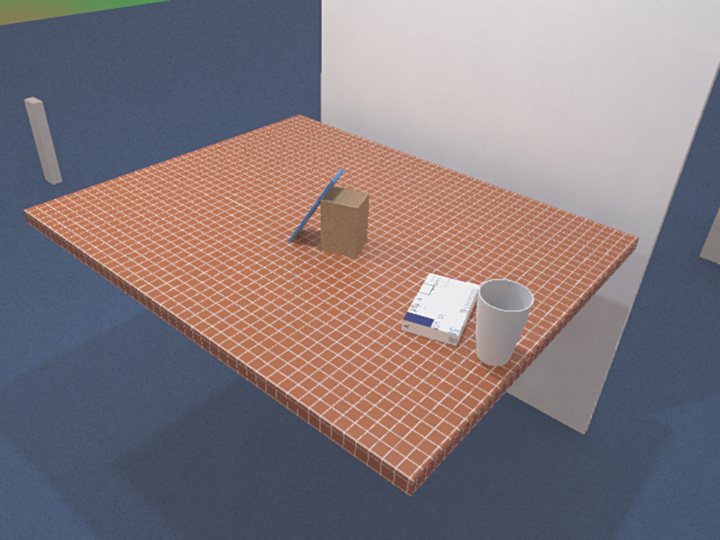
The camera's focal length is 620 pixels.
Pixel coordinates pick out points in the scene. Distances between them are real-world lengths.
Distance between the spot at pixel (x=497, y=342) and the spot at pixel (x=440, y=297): 146 mm
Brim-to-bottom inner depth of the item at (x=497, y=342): 102 mm
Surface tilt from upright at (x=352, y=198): 90°
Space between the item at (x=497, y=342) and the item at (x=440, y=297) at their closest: 25 mm
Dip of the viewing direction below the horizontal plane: 34°
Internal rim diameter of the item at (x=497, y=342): 68 mm
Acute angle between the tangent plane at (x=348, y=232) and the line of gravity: 0°
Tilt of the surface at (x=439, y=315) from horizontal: 0°
